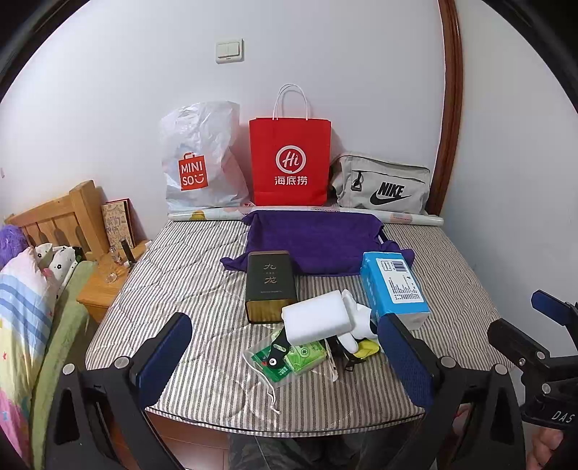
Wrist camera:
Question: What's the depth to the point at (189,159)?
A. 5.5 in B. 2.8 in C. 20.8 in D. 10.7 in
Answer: C

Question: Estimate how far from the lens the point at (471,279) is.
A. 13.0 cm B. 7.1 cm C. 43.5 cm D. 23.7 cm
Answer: C

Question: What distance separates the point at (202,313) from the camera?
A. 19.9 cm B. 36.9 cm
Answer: B

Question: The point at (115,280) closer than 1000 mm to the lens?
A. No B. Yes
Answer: B

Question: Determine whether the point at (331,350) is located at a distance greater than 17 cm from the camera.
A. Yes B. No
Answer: A

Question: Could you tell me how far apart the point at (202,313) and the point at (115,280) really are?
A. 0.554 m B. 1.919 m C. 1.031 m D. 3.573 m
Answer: A

